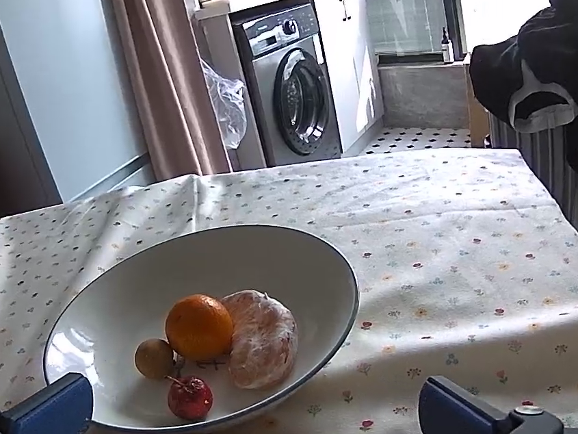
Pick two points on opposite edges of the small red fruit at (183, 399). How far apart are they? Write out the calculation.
Real size ≈ 2.5 cm
Edges: (167, 399), (213, 399)
Size in the image = 213 - 167 = 46 px
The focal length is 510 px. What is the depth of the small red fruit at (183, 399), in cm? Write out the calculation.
Distance from the camera = focal length · real size / size in the image = 510 · 2.5 / 46 = 27.7 cm
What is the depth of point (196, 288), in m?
0.39
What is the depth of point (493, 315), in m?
0.30
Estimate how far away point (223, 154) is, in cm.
151.5
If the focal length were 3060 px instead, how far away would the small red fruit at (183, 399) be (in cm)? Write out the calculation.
Distance from the camera = focal length · real size / size in the image = 3060 · 2.5 / 46 = 166.3 cm
